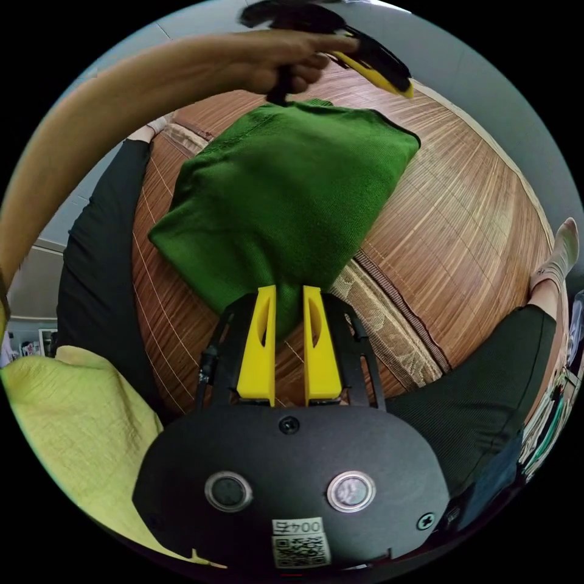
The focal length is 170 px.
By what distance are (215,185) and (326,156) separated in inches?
5.22

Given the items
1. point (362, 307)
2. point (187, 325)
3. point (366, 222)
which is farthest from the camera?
point (187, 325)

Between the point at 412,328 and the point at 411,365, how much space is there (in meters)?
0.04

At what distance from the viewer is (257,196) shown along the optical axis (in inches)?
6.25

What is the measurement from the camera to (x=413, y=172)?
0.17m

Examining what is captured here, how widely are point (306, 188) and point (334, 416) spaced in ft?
0.57

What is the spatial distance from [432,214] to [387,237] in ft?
0.29

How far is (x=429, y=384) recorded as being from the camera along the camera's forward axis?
15.2 centimetres

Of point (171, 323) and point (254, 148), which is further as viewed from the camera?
point (171, 323)

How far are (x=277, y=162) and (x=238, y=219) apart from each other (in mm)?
77

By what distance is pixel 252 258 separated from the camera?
0.17 m

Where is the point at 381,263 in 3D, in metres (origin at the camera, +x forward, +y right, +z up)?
(0.173, 0.103, 0.036)

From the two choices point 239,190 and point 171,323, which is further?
point 171,323

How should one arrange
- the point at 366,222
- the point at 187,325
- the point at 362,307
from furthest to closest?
the point at 187,325 > the point at 362,307 > the point at 366,222

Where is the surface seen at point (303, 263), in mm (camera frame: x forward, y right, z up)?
(152, 13, 29)

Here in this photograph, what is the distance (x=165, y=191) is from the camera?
0.779ft

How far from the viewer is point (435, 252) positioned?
0.532ft

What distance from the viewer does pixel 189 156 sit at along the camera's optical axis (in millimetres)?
231

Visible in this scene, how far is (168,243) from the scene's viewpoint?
0.19m

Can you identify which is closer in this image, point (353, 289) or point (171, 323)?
point (353, 289)

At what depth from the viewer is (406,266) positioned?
0.17 metres

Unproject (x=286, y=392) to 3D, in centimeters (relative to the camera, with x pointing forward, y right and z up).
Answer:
(18.6, -0.3, -11.7)

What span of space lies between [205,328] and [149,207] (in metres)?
0.29
